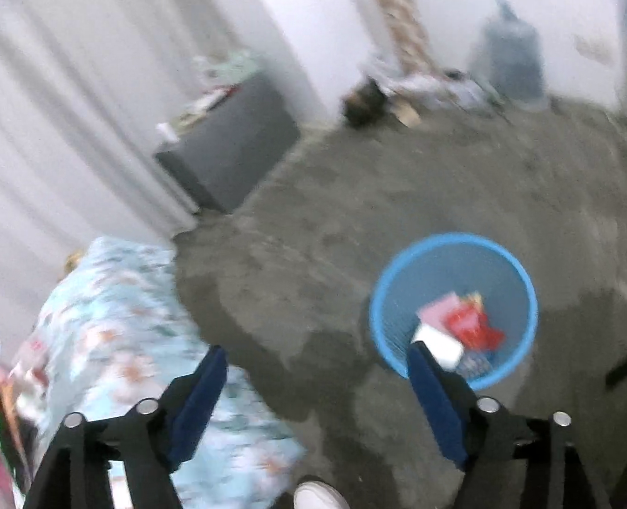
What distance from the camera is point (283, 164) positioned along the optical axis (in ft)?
4.13

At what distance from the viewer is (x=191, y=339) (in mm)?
292

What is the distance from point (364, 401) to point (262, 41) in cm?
139.4

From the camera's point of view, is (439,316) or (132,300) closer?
(132,300)

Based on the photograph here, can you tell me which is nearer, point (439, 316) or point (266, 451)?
point (266, 451)

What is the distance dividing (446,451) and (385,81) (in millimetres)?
1448

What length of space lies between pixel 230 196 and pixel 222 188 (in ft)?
0.18

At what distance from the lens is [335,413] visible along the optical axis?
0.52m

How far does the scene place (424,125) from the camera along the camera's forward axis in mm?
988

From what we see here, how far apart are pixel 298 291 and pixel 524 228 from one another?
61.8 centimetres

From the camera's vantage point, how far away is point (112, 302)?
0.27 metres

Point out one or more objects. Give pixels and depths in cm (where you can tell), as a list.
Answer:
- grey cabinet (230, 140): 107.3 cm
- white paper cup (439, 346)
- red wrapper (474, 329): 40.4 cm
- pink packet (435, 310): 46.7 cm

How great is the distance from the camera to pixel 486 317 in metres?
0.42

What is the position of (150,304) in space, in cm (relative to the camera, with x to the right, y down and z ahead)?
(-20.6, 6.0, 31.4)

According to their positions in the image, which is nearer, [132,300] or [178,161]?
[132,300]

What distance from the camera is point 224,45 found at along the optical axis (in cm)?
111.9

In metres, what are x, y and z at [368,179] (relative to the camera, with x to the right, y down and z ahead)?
(0.184, -0.253, 0.924)

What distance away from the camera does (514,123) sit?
79.0cm
